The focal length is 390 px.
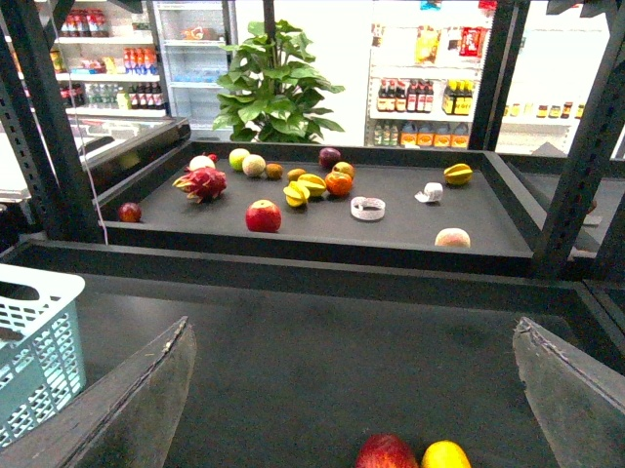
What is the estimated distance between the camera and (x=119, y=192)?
1098mm

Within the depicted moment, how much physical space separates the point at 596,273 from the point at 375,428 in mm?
573

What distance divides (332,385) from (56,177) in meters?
0.724

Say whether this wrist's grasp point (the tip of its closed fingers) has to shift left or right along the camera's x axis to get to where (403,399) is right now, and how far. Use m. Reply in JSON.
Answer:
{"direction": "right", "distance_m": 0.132}

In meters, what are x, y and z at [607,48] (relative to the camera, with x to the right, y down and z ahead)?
(0.444, -0.288, 0.581)

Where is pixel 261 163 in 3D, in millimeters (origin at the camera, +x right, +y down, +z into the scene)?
(-180, -267, 1368)

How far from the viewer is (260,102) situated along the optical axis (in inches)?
88.29

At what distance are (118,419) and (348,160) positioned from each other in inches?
58.07

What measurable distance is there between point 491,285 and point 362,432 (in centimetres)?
38.5

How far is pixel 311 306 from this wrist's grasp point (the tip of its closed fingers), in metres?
0.697

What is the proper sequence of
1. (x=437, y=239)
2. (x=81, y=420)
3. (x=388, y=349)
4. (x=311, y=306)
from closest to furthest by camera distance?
(x=81, y=420)
(x=388, y=349)
(x=311, y=306)
(x=437, y=239)

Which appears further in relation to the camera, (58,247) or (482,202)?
(482,202)

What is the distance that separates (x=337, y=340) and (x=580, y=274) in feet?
1.801

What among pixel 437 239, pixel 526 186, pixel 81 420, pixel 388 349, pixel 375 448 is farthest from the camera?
pixel 526 186

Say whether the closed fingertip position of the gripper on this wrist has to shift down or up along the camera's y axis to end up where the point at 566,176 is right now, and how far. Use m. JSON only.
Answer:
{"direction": "up", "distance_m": 0.133}

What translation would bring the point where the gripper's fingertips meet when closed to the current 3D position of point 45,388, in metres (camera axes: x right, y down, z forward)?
(-0.343, 0.165, 0.383)

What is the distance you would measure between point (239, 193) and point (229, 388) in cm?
75.6

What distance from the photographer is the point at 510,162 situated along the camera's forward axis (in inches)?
56.63

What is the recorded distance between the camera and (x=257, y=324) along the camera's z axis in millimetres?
743

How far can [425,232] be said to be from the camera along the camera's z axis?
1033 mm

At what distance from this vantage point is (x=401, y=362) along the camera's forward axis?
2.165 ft

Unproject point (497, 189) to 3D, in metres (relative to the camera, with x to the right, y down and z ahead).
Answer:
(0.589, -0.158, 1.232)

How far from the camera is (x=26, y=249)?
0.857 m

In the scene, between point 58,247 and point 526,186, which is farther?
point 526,186

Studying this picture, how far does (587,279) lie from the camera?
763 mm

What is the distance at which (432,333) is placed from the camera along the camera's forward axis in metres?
0.716

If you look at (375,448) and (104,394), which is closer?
(104,394)
